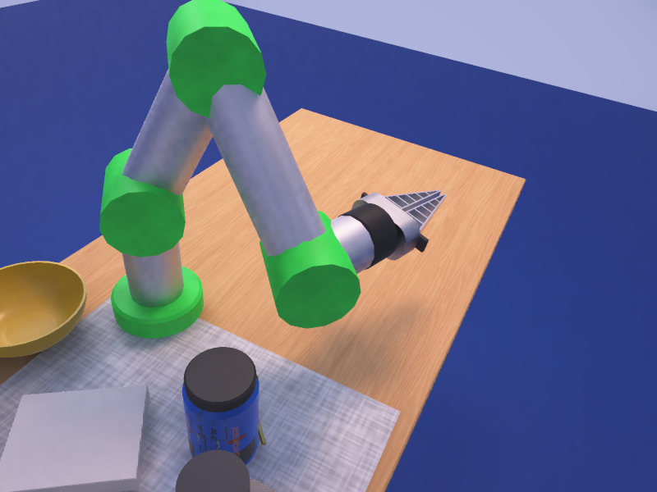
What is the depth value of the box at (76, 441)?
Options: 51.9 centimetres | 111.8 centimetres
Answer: 51.9 centimetres
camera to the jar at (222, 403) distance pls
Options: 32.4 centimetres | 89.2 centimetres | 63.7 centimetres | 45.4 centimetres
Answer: 45.4 centimetres
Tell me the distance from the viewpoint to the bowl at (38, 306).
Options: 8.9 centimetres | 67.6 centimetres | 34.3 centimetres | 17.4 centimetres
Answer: 67.6 centimetres
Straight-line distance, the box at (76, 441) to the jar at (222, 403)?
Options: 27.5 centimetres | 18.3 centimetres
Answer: 18.3 centimetres
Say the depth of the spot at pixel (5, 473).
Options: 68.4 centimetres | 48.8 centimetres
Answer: 48.8 centimetres
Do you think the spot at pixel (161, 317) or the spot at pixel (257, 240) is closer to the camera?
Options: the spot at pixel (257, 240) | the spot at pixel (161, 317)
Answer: the spot at pixel (161, 317)
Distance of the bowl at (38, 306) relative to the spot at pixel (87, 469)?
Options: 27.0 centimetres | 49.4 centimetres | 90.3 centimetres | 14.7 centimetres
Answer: 27.0 centimetres
